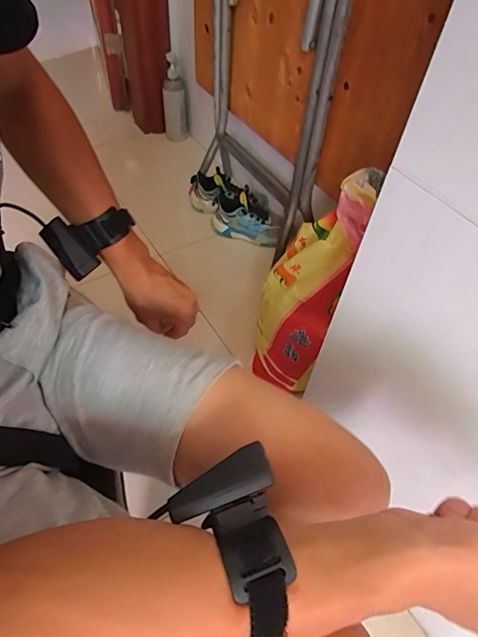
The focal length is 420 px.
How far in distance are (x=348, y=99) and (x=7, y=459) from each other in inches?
30.01

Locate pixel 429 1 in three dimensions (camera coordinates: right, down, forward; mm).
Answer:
(253, -420, 554)

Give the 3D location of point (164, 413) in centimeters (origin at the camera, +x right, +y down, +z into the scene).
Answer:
(-6.4, 8.2, 36.0)

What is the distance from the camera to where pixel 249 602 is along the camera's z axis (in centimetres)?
21.5

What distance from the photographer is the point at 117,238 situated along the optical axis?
0.497 meters

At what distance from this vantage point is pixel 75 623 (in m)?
0.194

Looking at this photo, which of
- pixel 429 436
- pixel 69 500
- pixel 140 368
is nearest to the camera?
pixel 69 500

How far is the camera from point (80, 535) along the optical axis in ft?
0.782

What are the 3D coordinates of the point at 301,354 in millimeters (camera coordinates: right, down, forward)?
(117, 68, 786)

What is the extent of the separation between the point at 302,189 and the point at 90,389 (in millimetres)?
688

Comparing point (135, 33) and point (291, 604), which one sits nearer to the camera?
point (291, 604)

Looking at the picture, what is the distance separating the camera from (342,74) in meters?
0.749

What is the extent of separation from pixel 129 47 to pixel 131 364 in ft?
4.477

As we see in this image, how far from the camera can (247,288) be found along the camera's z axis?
1.875 metres

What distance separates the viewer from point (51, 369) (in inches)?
15.79

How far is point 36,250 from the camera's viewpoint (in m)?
0.443

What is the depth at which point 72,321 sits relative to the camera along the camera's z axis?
42.0cm

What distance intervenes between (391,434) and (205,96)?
1.189 metres

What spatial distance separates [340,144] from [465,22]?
18.13 inches

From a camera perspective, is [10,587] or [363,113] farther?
[363,113]

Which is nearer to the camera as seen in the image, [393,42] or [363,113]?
[393,42]

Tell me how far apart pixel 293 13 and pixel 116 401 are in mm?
789

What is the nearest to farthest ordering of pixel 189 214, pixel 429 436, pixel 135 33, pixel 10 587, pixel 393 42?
1. pixel 10 587
2. pixel 429 436
3. pixel 393 42
4. pixel 135 33
5. pixel 189 214
